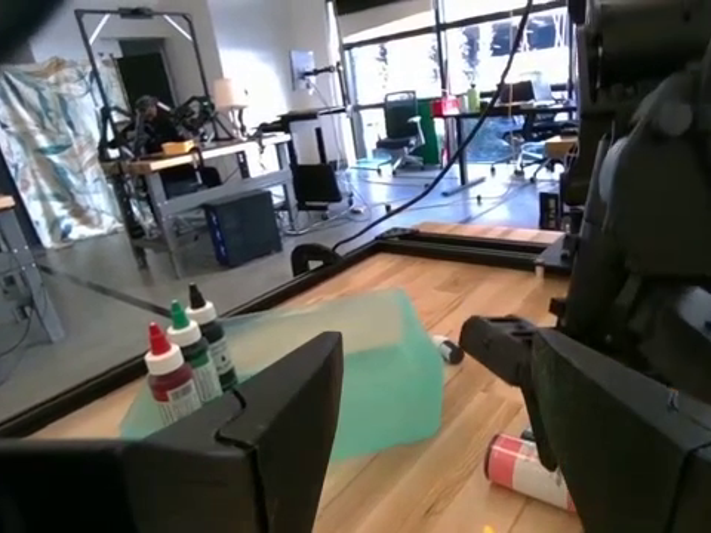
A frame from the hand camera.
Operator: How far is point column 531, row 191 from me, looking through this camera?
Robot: 4.09 meters.
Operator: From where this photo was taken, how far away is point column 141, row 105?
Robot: 3.40 meters.
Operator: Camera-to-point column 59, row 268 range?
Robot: 4.23 meters.
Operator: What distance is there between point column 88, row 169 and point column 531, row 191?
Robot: 3.95 meters.
